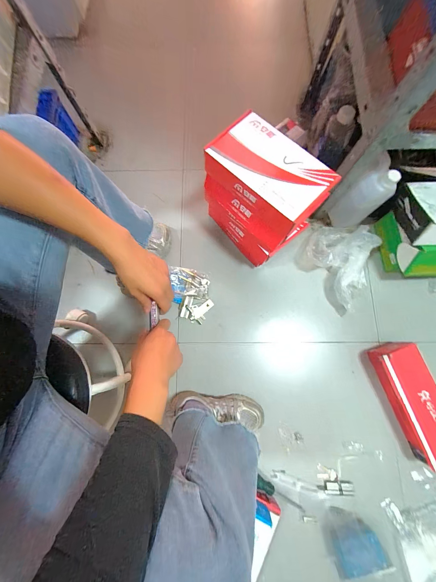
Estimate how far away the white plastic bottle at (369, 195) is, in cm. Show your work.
Edge pixels: (332, 226), (397, 170)
Actual span ~ 24.3 cm
Span in pixels = sqrt((397 - 332)**2 + (226 - 170)**2) = 86 px
Focal length ~ 220 px
Distance = focal length * actual span / span in pixels = 220 * 24.3 / 86 = 62.2 cm
